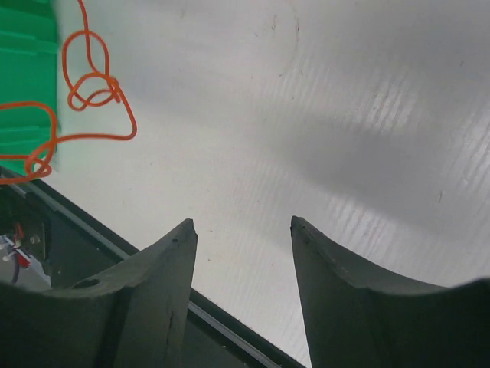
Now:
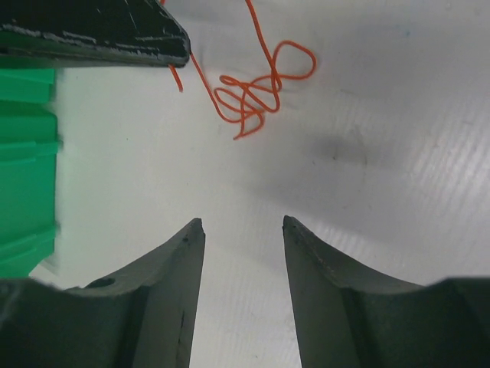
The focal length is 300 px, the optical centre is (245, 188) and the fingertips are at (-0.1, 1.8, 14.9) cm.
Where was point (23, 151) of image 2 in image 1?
[23, 42]
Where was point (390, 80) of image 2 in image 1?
out of view
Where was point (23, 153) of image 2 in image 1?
[24, 45]
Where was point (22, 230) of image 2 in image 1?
[26, 119]
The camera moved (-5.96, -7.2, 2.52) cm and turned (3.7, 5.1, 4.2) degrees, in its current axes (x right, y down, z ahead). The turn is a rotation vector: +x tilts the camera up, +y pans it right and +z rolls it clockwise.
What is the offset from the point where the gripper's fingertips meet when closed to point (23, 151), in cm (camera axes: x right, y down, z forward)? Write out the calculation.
Match in image 1: (23, 42)
Lens distortion: small
With the camera's turn undone = (23, 42) rotated by (-3.7, -5.1, -4.2) degrees = (-24, 74)
Shift in y = 74 − 151 = -77 px
Pixels from centre = 74 − 188 = -114 px
Depth = (focal length × move down − pixels from centre × move ahead) ÷ shift = (300 × (-7.2) − (-114) × 2.52) ÷ (-77) = (-2160 − (-287.28)) ÷ (-77) = -1872.72 ÷ (-77) = 24.3 cm
Right of the camera ≈ -18.3 cm
Down from the camera ≈ -3.0 cm
Offset = (right, down, depth) − fingertips = (-18.3, -3.0, 24.3) − (-0.1, 1.8, 14.9) = (-18.2, -4.8, 9.4) cm
Would closing now pinch that exact spot? no
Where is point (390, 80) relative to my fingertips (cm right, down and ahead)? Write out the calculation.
Match in image 1: out of view, so can't triangulate
Depth by eye ≈ 15.2 cm
Right of the camera = (x − centre x) × depth ÷ focal length = (390 − 245) × 15.2 ÷ 300 = 7.3 cm
Down from the camera = (y − centre y) × depth ÷ focal length = (80 − 188) × 15.2 ÷ 300 = -5.5 cm
Offset = (right, down, depth) − fingertips = (7.3, -5.5, 15.2) − (-0.1, 1.8, 14.9) = (7.4, -7.3, 0.3) cm
Would closing now pinch that exact spot? no
